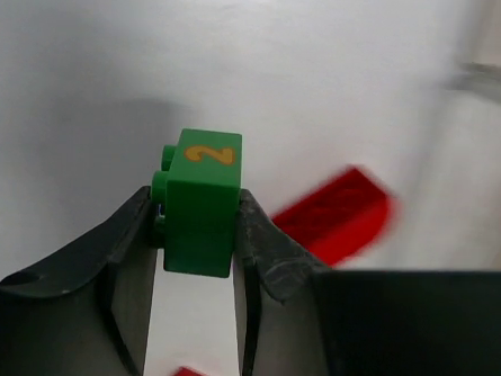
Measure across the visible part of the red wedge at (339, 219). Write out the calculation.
Physical span ~ 3.5 cm
Endpoints: (319, 187), (359, 252)
Apparent span = sqrt((359 - 319)**2 + (252 - 187)**2) = 76 px
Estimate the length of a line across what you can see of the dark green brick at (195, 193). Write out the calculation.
Physical span ~ 4.5 cm
Endpoints: (187, 273), (202, 129)
Apparent span = sqrt((202 - 187)**2 + (273 - 129)**2) = 145 px
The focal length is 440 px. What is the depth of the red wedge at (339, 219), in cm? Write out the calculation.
Depth = focal length * physical span / apparent span = 440 * 3.5 / 76 = 20.3 cm
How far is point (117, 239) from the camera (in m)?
0.096
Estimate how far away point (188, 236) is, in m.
0.122
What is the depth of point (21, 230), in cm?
18.5
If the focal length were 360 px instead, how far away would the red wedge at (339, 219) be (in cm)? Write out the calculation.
Depth = focal length * physical span / apparent span = 360 * 3.5 / 76 = 16.6 cm
